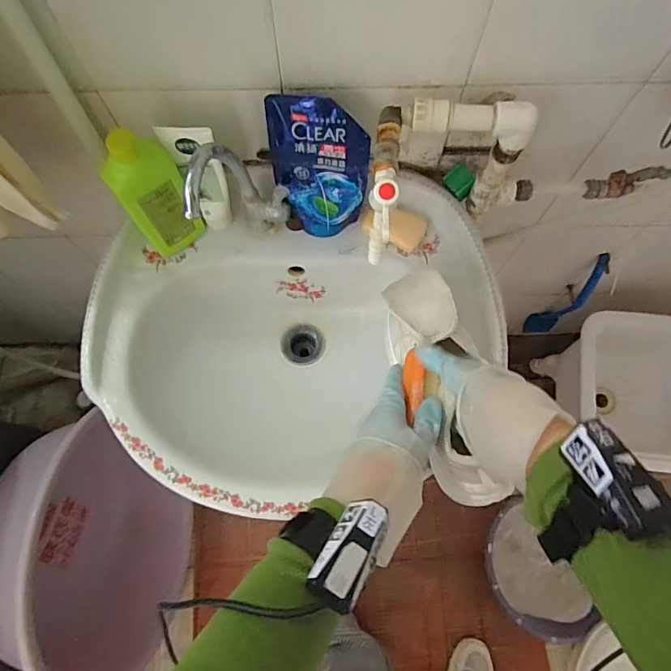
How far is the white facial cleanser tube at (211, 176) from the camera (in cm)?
55.4
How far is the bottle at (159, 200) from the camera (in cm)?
53.9
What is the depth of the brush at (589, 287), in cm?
101.8
